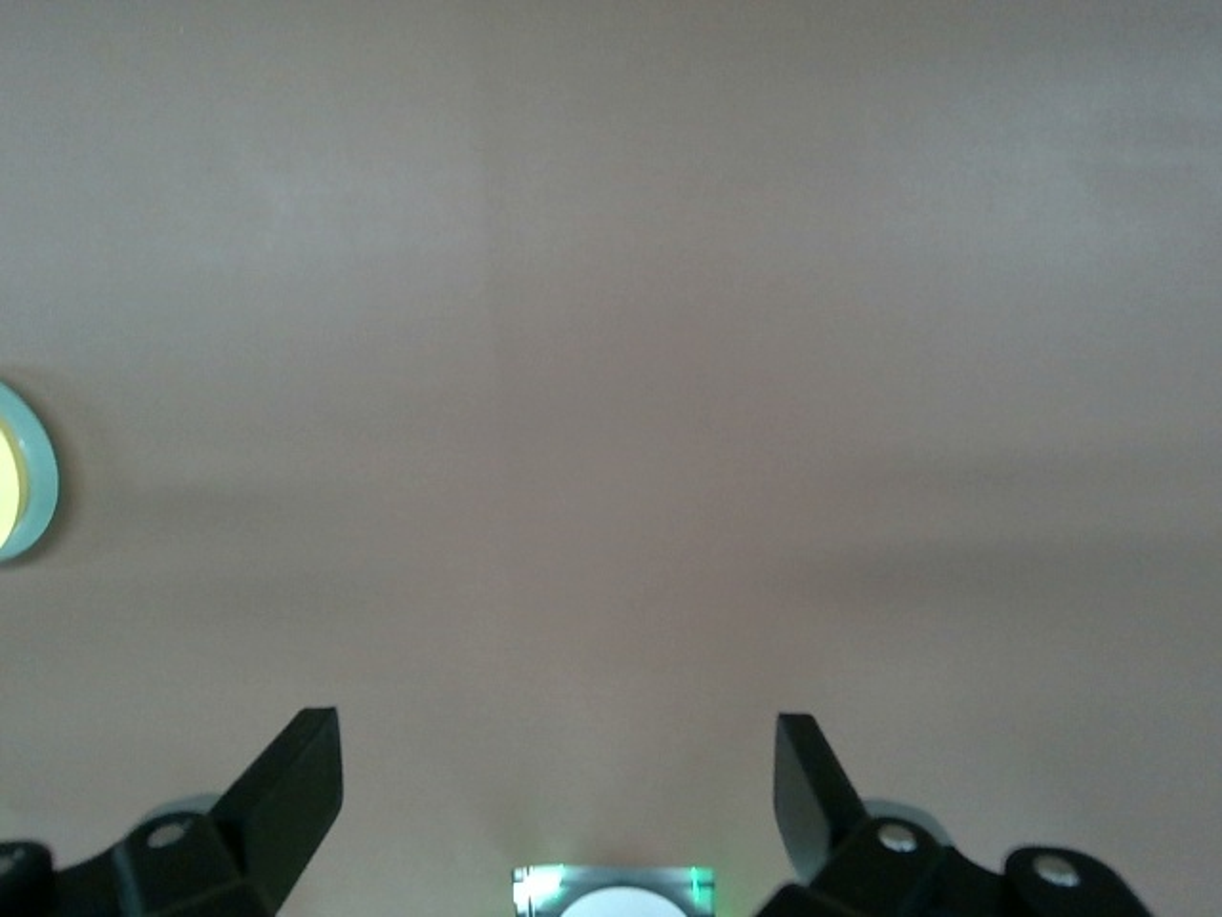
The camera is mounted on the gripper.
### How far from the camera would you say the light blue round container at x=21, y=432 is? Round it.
62 cm.

